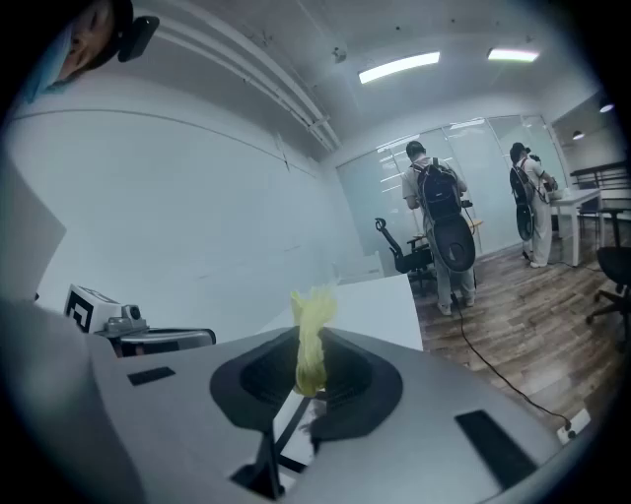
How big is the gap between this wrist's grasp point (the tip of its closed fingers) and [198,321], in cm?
77.4

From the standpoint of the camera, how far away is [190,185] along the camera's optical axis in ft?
2.227

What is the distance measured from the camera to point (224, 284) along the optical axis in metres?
0.748

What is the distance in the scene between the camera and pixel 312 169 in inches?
86.93

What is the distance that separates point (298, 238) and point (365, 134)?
2.330 metres

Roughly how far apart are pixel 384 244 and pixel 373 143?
5.884ft

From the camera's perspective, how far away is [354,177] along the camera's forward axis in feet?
7.896

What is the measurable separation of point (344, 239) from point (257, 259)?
71.88 inches

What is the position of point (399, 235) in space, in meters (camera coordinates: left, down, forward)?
(-1.444, -0.302, 2.282)

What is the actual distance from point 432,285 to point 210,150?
2.736 meters

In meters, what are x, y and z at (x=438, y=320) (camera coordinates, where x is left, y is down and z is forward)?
(-1.157, 0.620, 1.074)

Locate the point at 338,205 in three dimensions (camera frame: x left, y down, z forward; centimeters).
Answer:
(-45.2, -87.5, 258.6)

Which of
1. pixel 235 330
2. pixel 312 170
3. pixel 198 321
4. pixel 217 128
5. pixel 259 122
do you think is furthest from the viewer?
pixel 312 170

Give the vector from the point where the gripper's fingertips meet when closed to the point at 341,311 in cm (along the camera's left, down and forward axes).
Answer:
(-11.7, 17.4, 45.0)

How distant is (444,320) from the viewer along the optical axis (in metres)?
1.036

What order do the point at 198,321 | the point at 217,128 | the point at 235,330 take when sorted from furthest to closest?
the point at 217,128
the point at 235,330
the point at 198,321

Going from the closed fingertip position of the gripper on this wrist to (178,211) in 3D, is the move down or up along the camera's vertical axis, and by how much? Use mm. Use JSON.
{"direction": "up", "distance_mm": 278}

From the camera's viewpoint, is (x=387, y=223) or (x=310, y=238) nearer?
(x=310, y=238)

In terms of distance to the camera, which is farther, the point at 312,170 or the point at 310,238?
the point at 312,170

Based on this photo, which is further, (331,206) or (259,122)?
(331,206)

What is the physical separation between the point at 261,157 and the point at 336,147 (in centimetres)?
177.5

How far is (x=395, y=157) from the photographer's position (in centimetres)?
205.0

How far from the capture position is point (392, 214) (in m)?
2.275

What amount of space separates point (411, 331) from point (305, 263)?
1.163m

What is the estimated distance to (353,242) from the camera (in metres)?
2.619

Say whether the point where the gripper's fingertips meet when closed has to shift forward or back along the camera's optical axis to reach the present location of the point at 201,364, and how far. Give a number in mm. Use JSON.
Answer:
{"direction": "back", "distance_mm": 45}

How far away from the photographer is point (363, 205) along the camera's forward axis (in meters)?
2.450
